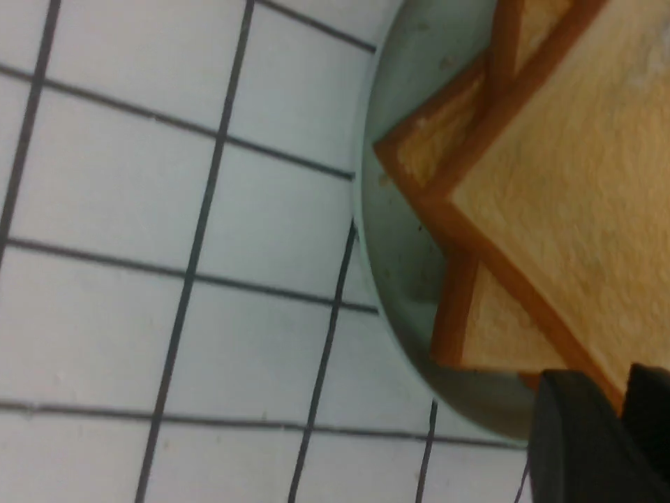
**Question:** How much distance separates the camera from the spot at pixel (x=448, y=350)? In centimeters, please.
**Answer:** approx. 19.6 centimeters

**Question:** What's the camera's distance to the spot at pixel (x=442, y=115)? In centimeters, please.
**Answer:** approx. 20.3 centimeters

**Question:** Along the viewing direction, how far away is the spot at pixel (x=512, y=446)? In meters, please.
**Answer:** approx. 0.254 meters

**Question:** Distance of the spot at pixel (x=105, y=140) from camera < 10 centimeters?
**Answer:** no

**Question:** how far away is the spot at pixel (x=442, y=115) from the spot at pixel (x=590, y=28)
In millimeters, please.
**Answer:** approx. 51 millimeters

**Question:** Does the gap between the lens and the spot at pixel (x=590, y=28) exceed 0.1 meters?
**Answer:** yes

